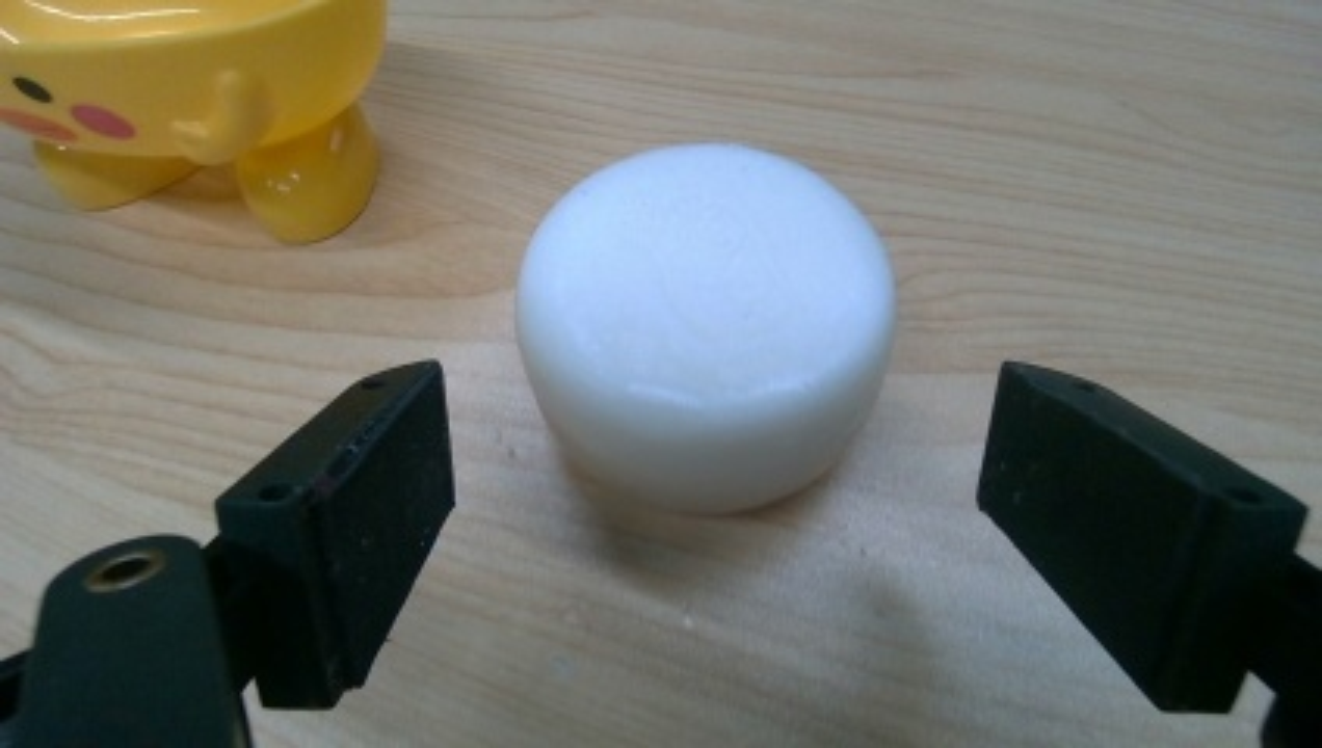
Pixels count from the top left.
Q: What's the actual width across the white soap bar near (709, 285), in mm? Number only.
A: 60
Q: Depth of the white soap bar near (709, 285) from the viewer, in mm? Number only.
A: 109
